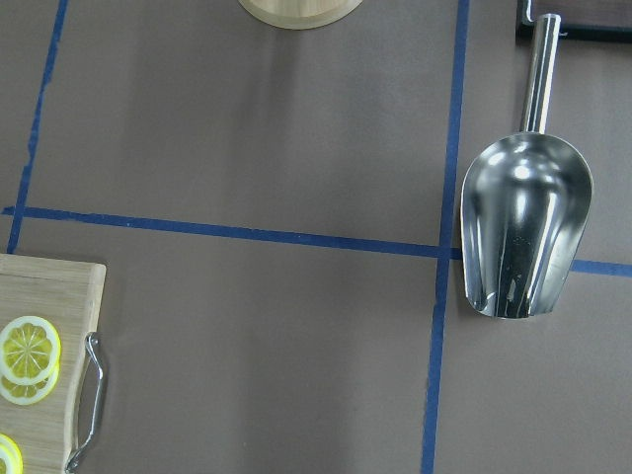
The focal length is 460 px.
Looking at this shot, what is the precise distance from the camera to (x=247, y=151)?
42.6cm

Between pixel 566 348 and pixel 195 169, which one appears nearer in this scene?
pixel 566 348

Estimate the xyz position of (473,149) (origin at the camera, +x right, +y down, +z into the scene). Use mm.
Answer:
(138, -76, 405)

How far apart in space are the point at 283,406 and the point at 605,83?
0.398 m

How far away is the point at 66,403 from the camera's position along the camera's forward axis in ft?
1.286

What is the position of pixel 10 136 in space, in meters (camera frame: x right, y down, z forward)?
(-0.306, -0.098, 0.453)

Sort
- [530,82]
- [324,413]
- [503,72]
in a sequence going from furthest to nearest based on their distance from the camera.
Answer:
[503,72], [324,413], [530,82]

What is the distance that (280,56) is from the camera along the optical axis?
1.430ft

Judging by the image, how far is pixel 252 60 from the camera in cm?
43.8

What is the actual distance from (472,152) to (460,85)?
64mm

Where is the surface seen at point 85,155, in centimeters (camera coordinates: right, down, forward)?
(-22.4, -7.7, 44.2)

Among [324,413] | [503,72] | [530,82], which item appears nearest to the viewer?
[530,82]

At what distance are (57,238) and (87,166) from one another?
0.074 m

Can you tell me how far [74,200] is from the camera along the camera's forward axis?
43.6cm

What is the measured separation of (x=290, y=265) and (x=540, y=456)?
10.05 inches

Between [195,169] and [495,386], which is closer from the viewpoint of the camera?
[495,386]

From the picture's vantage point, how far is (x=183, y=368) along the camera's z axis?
15.84 inches

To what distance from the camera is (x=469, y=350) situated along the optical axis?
1.249 feet

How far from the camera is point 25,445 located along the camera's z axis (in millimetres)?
390

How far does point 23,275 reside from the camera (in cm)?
41.4

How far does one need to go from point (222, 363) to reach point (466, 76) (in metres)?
0.338

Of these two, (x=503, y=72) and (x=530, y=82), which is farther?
(x=503, y=72)

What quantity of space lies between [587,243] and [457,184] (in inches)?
4.62
